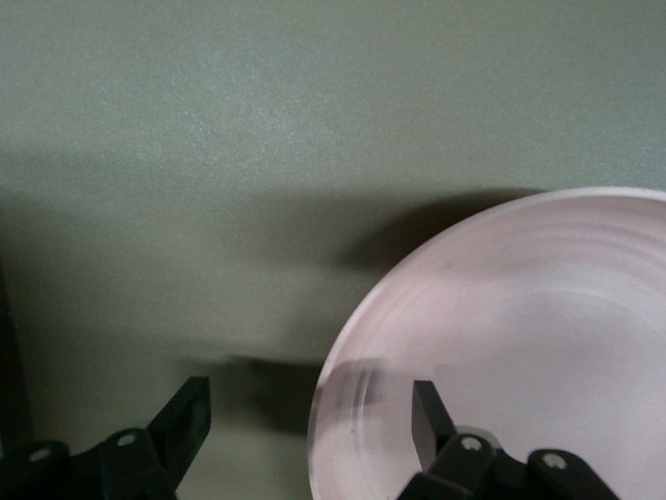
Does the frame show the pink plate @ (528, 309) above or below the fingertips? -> above
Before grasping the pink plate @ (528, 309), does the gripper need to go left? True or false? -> false
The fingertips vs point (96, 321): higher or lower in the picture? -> lower
